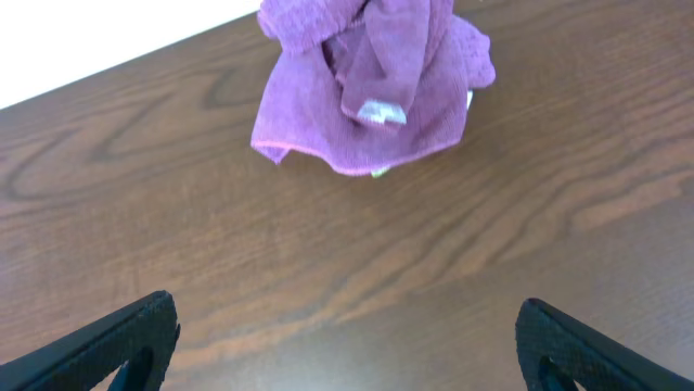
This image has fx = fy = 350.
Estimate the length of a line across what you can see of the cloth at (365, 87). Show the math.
Actual size ≈ 19.7 cm
Opposite edges: (266, 87), (484, 87)
Size in the image = 484 - 266 = 218 px
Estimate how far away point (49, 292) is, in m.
0.342
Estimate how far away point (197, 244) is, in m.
0.338
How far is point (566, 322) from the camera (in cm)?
7.7
